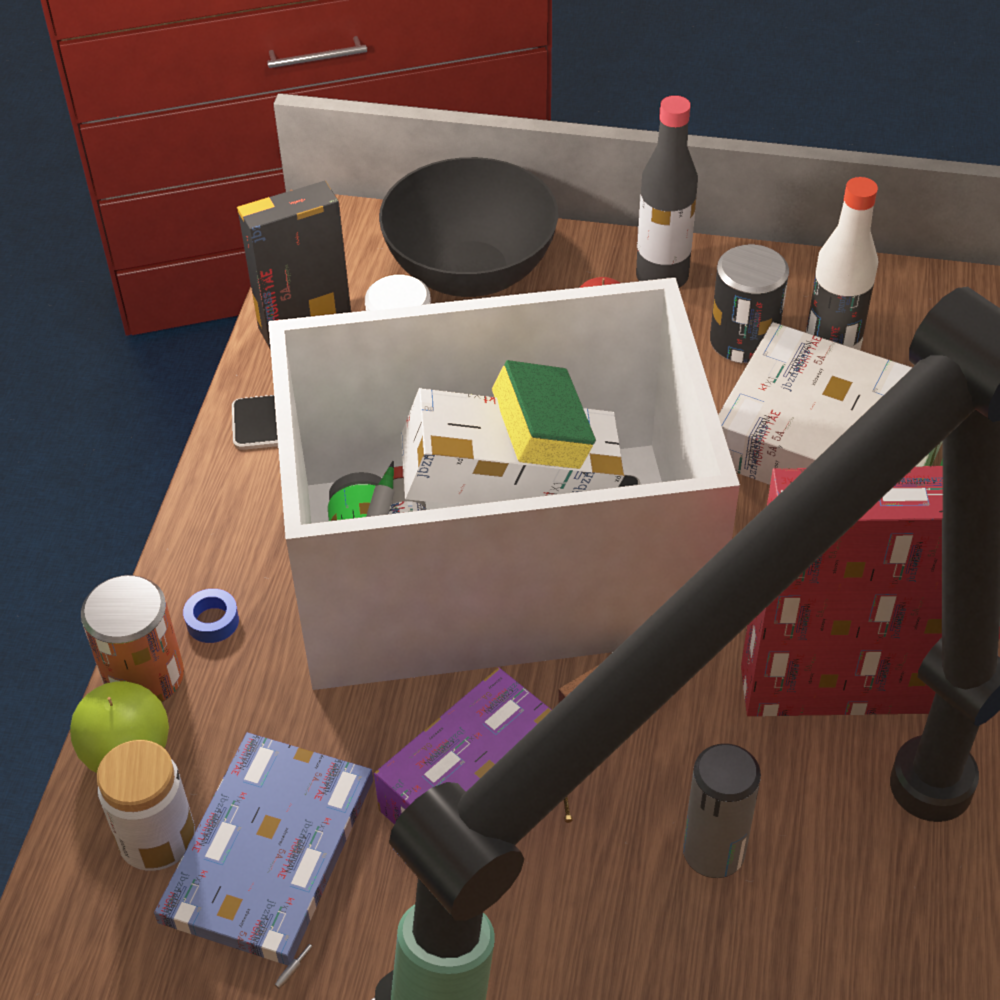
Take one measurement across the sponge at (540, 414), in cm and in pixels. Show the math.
Physical size ≈ 7.2 cm
Opposite edges: (506, 427), (579, 401)
Size in pixels = √((579 − 506)² + (427 − 401)²) = 77 px
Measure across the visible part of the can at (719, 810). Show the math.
Physical size ≈ 5.1 cm
Opposite edges: (689, 805), (752, 816)
Size in pixels = √((752 − 689)² + (816 − 805)²) = 64 px
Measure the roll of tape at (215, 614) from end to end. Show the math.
Physical size ≈ 4.9 cm
Opposite edges: (185, 622), (236, 609)
Size in pixels = √((236 − 185)² + (622 − 609)²) = 53 px
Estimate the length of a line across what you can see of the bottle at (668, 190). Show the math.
Physical size ≈ 5.9 cm
Opposite edges: (641, 188), (696, 193)
Size in pixels = √((696 − 641)² + (193 − 188)²) = 55 px
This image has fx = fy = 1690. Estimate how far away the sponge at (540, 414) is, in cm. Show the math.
Depth = focal length × physical size / size in pixels = 1690 × 7.2 / 77 = 158.0 cm
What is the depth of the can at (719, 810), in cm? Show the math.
Depth = focal length × physical size / size in pixels = 1690 × 5.1 / 64 = 134.7 cm
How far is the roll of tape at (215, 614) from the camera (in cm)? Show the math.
Depth = focal length × physical size / size in pixels = 1690 × 4.9 / 53 = 156.2 cm
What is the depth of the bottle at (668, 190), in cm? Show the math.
Depth = focal length × physical size / size in pixels = 1690 × 5.9 / 55 = 181.3 cm
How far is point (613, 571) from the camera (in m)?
1.480
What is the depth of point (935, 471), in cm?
134.6
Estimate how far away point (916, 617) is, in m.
1.412
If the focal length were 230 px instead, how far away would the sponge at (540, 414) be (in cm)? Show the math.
Depth = focal length × physical size / size in pixels = 230 × 7.2 / 77 = 21.5 cm
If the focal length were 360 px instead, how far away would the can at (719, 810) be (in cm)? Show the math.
Depth = focal length × physical size / size in pixels = 360 × 5.1 / 64 = 28.7 cm
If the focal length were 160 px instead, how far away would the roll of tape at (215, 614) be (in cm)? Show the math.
Depth = focal length × physical size / size in pixels = 160 × 4.9 / 53 = 14.8 cm
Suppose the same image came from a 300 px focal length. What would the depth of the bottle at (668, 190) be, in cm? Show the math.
Depth = focal length × physical size / size in pixels = 300 × 5.9 / 55 = 32.2 cm
